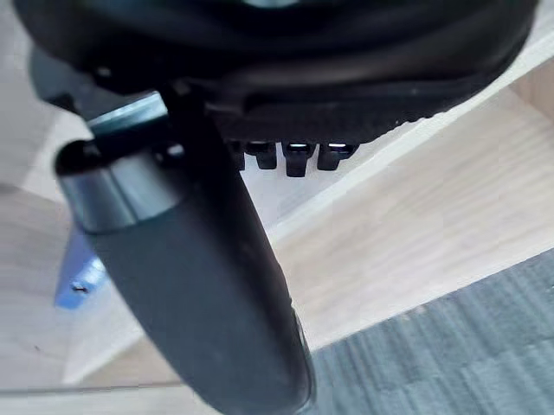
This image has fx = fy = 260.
> Is it more than 5.9 cm from the camera to pixel (280, 132)?
Yes.
> how far away is pixel (226, 96) from the camera in this shot
Its depth is about 6.3 cm.
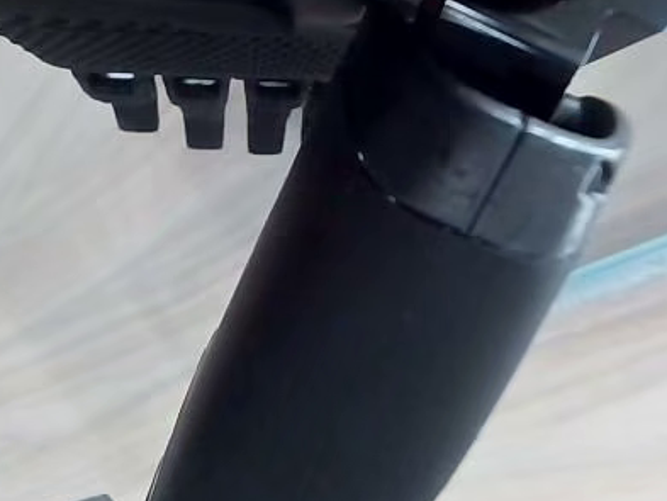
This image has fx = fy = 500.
> Is it more than 52 cm from the camera to pixel (654, 440)?
No.
> how far away is pixel (566, 462) from the camera in this shot
Its depth is about 32.2 cm.
